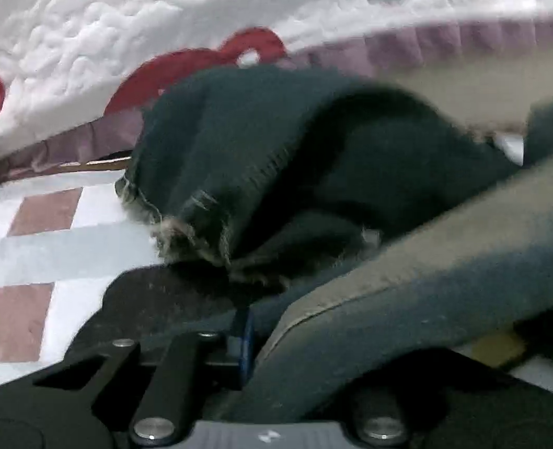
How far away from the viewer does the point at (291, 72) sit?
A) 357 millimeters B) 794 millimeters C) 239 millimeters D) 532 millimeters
C
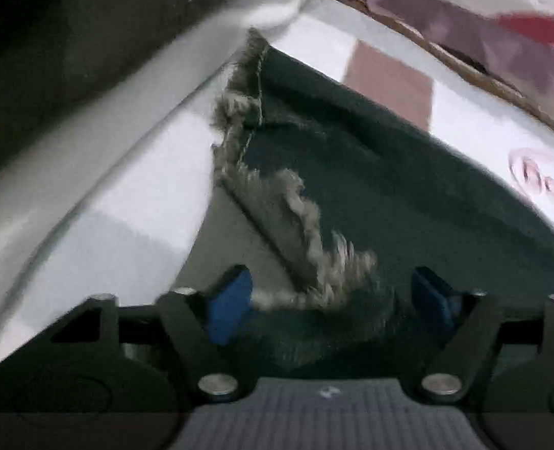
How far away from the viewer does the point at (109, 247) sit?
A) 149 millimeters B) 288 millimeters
A
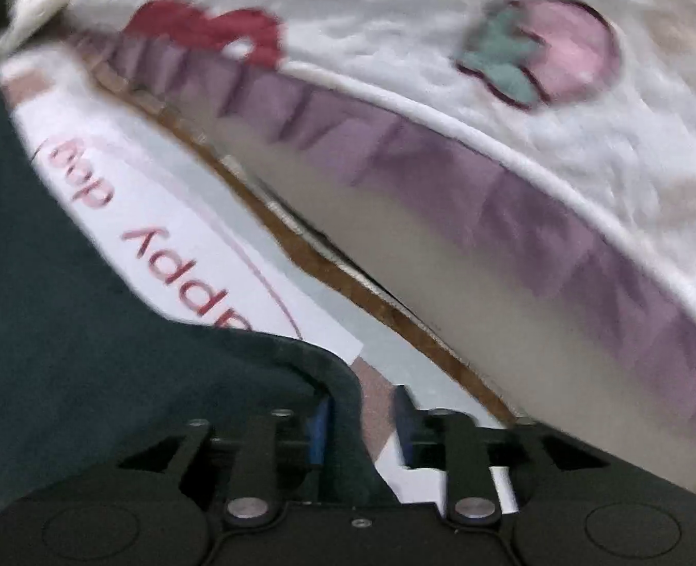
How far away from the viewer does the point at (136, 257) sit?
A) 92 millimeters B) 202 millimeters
B
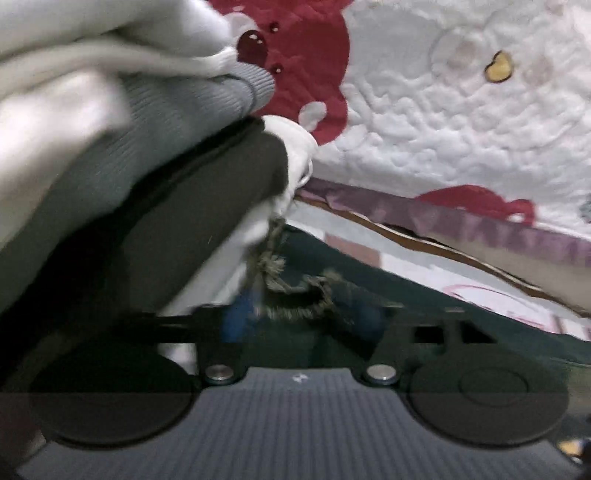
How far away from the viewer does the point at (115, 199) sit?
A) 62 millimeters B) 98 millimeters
B
